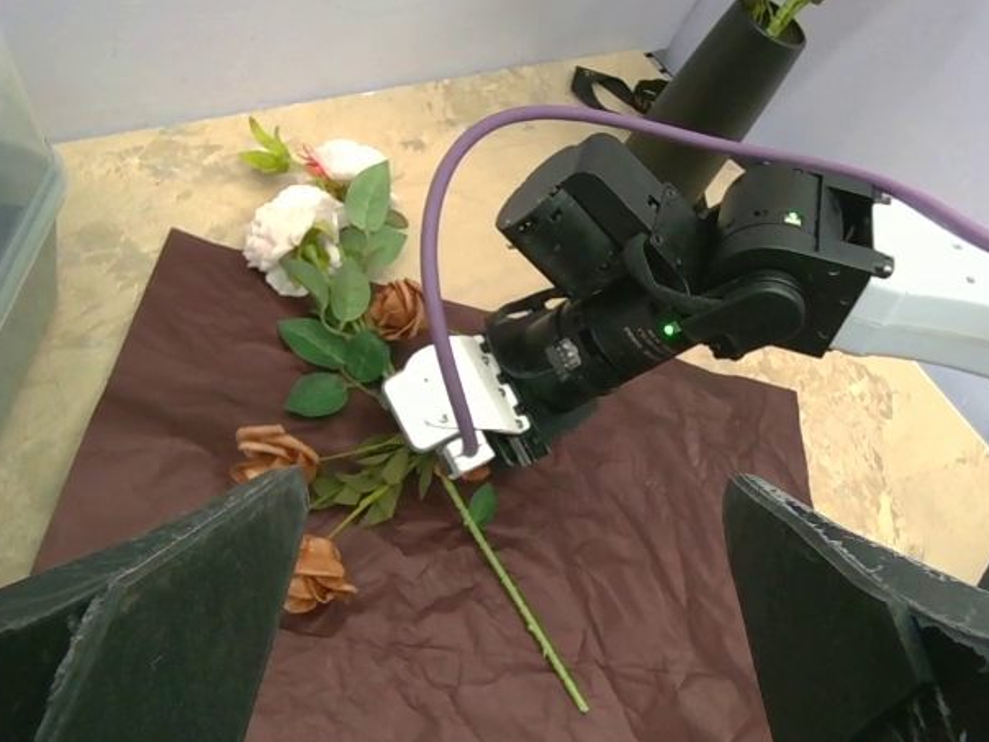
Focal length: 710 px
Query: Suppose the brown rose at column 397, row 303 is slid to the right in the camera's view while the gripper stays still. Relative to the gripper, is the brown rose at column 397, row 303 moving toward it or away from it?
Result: Toward it
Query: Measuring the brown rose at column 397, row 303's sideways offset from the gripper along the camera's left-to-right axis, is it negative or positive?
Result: Negative
